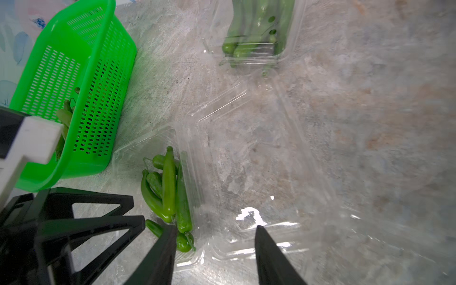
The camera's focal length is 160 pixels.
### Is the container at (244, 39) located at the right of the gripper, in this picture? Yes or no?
Yes

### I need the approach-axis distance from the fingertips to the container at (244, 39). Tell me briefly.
It's 9 in.

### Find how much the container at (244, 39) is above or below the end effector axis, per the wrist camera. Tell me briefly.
4 in up in the wrist view.

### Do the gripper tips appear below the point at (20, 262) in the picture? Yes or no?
No.

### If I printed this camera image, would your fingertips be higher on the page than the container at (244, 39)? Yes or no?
No.

